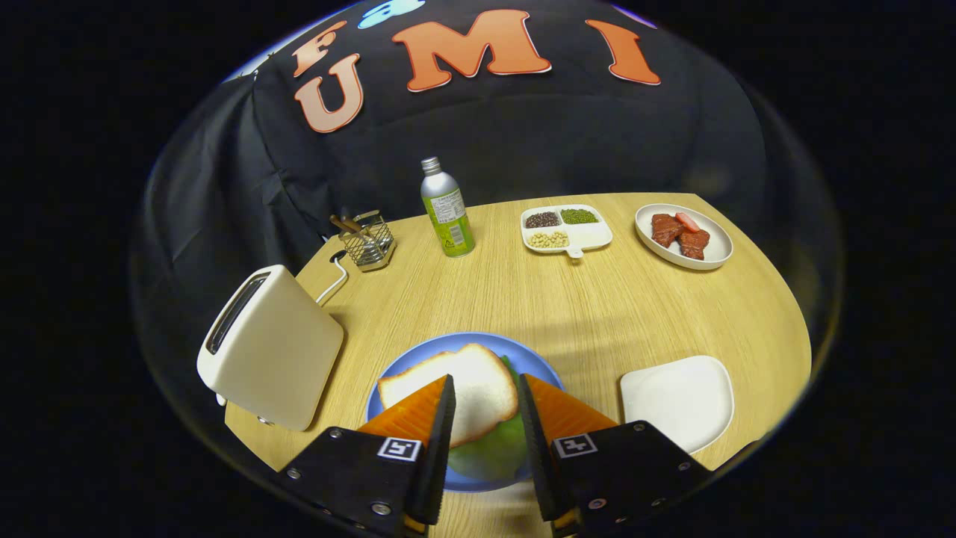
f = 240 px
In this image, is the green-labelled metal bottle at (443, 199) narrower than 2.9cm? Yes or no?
no
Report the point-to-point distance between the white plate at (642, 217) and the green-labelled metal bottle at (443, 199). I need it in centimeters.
~39.1cm
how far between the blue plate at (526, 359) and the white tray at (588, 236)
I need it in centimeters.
~28.6cm
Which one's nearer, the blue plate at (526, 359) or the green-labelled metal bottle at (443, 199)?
the blue plate
